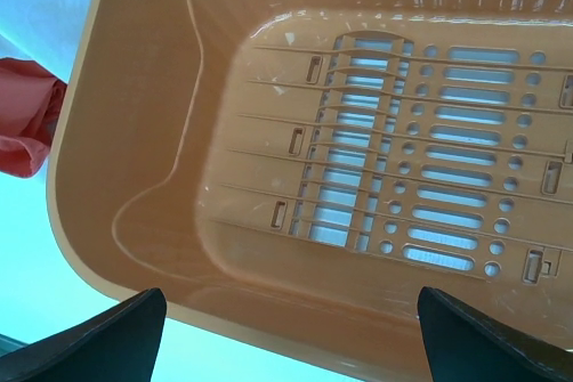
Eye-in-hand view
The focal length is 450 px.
Input: The white garment @ (19, 14): left or right of the hand?
Output: left
Input: How far to go forward till I'm level with the orange plastic tub @ (296, 148)? A rough figure will do.
Output: about 22 cm
Input: how far forward along the gripper's axis is the white garment @ (19, 14) relative to the finger tips
A rough figure will do.
Output: about 24 cm
